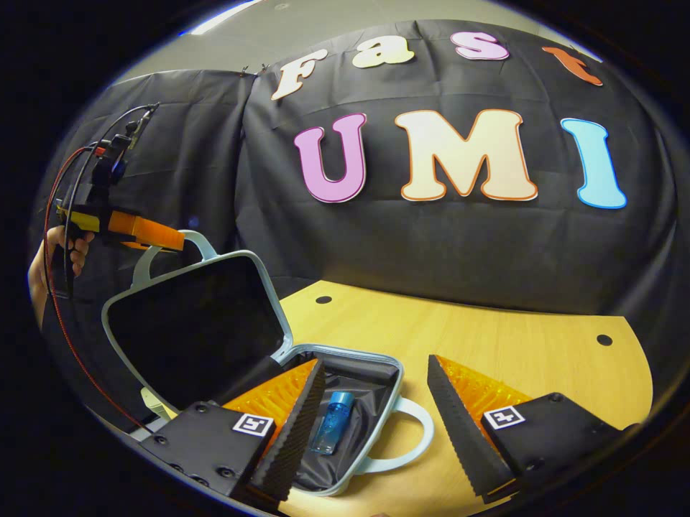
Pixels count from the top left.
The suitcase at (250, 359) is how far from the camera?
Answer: It's about 34.2 cm away.
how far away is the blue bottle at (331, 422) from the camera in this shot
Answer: Approximately 26.1 cm.
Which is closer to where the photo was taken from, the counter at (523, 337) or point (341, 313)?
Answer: The closer one is the counter at (523, 337).
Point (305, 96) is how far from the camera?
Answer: Somewhere near 68.4 cm.
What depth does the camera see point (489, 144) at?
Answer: Maybe 44.8 cm.
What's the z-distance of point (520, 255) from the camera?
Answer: Maybe 47.9 cm.
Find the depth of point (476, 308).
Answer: 58.0 cm.
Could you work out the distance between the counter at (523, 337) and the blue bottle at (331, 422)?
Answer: About 48.0 cm apart.
